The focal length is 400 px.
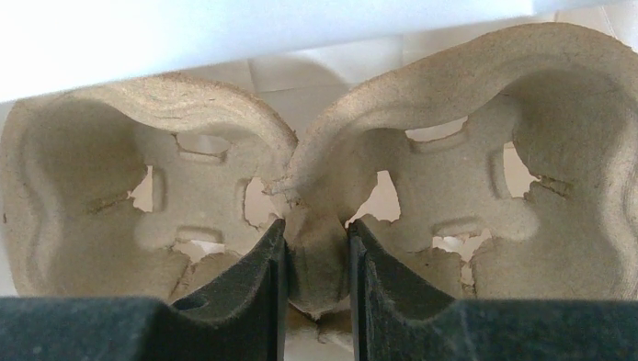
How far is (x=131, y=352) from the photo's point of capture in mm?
32

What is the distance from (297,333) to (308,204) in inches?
1.99

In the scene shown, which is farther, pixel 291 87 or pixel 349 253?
pixel 291 87

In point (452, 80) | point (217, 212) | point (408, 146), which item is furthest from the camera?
point (217, 212)

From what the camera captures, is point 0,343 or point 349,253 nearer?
point 0,343

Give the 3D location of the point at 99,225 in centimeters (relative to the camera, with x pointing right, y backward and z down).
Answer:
(-8.7, -15.9, 1.8)

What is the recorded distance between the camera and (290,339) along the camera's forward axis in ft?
0.46

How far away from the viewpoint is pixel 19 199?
134 millimetres

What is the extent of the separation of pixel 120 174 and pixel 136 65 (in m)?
0.06

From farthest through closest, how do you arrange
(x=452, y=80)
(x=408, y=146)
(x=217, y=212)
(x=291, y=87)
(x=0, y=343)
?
(x=291, y=87), (x=217, y=212), (x=408, y=146), (x=452, y=80), (x=0, y=343)

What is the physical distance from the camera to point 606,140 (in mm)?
118

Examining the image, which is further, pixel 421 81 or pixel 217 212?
pixel 217 212

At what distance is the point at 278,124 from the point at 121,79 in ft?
0.16

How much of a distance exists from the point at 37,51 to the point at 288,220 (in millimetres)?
90

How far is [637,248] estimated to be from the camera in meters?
0.12

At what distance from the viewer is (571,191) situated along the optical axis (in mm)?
136

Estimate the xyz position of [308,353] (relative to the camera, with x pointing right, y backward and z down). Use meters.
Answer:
(-0.004, -0.143, 0.062)

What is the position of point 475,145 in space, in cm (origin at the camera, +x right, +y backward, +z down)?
(6.0, -15.1, -1.3)

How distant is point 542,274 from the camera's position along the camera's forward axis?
15.0 cm

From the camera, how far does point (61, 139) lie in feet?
0.46

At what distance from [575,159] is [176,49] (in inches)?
5.18

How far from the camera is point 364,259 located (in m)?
0.10
